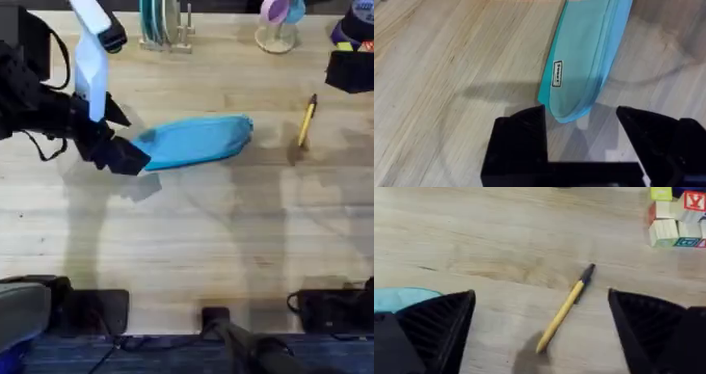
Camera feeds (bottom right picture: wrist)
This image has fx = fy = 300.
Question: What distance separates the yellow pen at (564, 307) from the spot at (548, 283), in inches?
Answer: ~1.8 inches.

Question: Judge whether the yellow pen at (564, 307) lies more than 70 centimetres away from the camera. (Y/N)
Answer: N.

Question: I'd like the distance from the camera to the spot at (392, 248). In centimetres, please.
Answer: ~46.3 centimetres.

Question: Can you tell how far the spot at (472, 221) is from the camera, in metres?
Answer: ~0.472 metres.

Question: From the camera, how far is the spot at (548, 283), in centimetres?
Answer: ~43.1 centimetres.

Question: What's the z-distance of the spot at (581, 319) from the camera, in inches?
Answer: ~16.2 inches.

